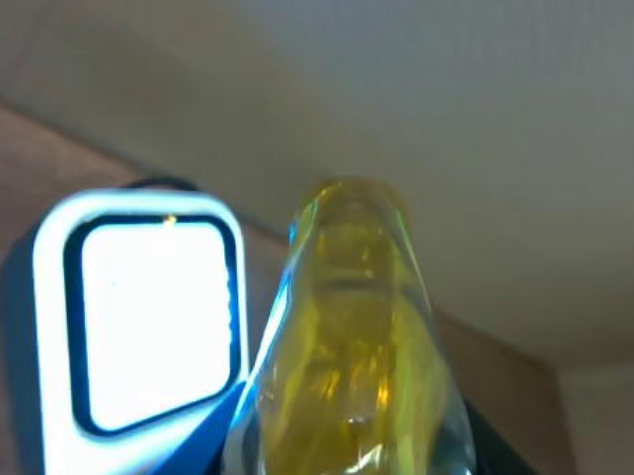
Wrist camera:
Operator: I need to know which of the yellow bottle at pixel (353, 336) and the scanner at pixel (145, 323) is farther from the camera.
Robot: the scanner
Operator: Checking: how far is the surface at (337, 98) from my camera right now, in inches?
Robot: 9.1 inches
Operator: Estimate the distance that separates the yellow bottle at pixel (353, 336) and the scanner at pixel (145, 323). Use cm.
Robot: 13.1 centimetres
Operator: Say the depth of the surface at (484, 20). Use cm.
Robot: 18.7 centimetres
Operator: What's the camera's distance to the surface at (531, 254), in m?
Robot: 0.364 metres
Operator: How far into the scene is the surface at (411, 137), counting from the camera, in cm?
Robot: 25.3 centimetres
